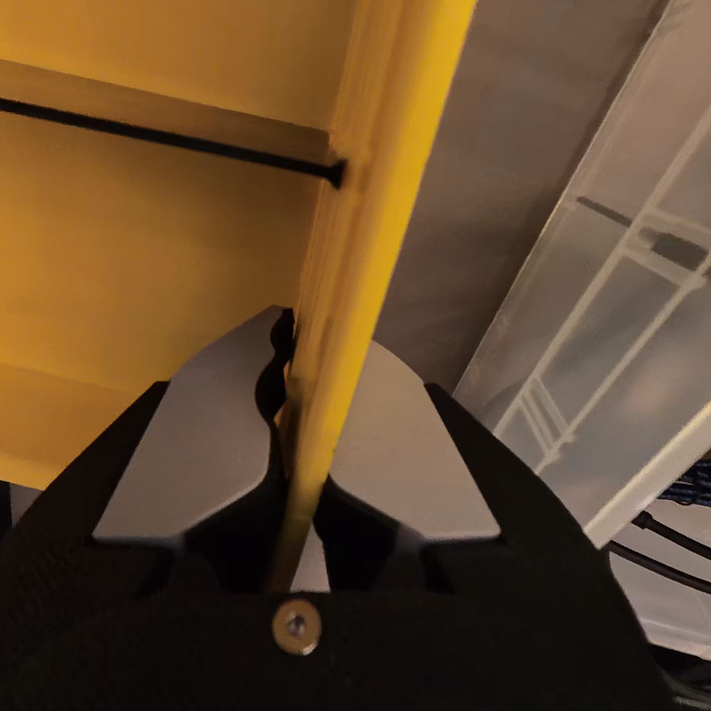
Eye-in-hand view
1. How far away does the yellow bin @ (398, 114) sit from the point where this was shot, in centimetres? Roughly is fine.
It's 5 cm away.
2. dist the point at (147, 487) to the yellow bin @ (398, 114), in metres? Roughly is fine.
The distance is about 0.07 m.
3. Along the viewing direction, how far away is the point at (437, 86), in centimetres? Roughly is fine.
Somewhere near 5 cm.
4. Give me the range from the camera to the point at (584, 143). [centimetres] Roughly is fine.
That's 14 cm.
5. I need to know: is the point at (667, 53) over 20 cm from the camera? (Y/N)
N.
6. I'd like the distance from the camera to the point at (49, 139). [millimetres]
Close to 131 mm.
